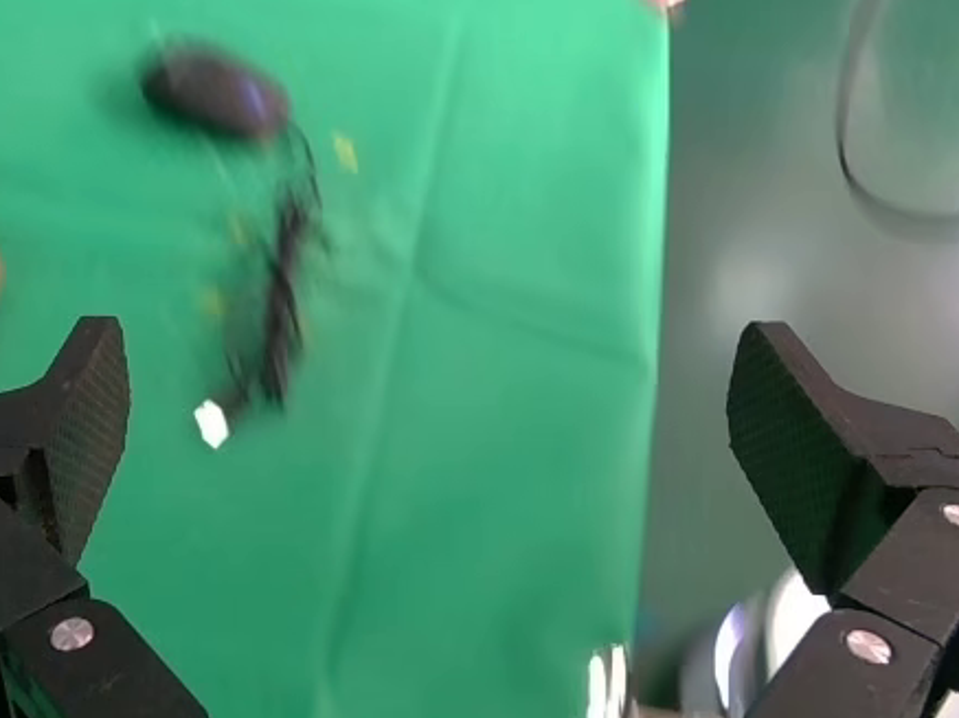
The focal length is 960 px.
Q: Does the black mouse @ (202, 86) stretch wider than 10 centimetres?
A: No
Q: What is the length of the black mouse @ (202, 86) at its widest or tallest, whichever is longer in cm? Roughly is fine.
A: 10 centimetres
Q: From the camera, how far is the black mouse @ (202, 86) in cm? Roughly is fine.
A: 63 centimetres
